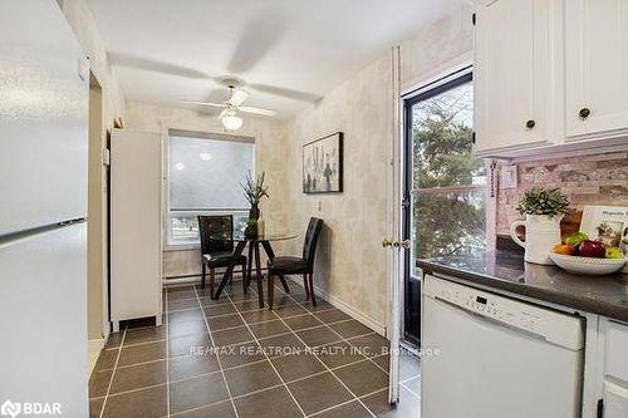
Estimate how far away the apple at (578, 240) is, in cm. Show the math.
Endpoints: (566, 244), (586, 234)
True size ≈ 8.6 cm
Size in the image = √((586 - 566)² + (244 - 234)²) = 22 px
Focal length ≈ 310 px
Depth = focal length × true size / size in the image = 310 × 8.6 / 22 = 121.2 cm
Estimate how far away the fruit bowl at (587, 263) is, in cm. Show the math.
Endpoints: (549, 257), (625, 262)
True size ≈ 27.6 cm
Size in the image = √((625 - 549)² + (262 - 257)²) = 76 px
Depth = focal length × true size / size in the image = 310 × 27.6 / 76 = 112.6 cm
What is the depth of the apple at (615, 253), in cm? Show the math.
Endpoints: (605, 253), (624, 254)
True size ≈ 6.8 cm
Size in the image = √((624 - 605)² + (254 - 253)²) = 19 px
Depth = focal length × true size / size in the image = 310 × 6.8 / 19 = 110.9 cm
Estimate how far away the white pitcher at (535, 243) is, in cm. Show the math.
Endpoints: (510, 236), (560, 236)
True size ≈ 22.1 cm
Size in the image = 560 - 510 = 50 px
Depth = focal length × true size / size in the image = 310 × 22.1 / 50 = 137.0 cm
